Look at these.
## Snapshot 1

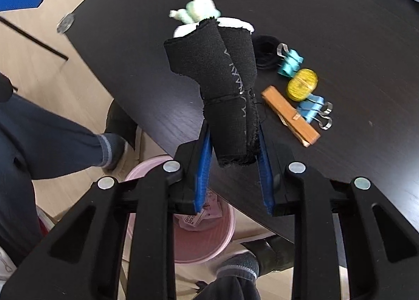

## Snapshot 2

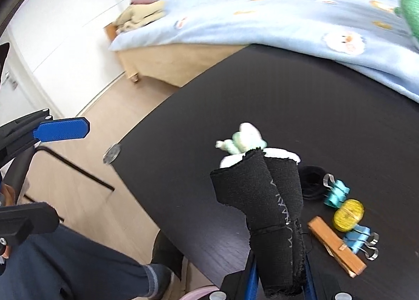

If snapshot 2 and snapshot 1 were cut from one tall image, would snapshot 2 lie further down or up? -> up
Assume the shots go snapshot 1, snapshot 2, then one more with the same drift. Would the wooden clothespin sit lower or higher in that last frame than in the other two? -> lower
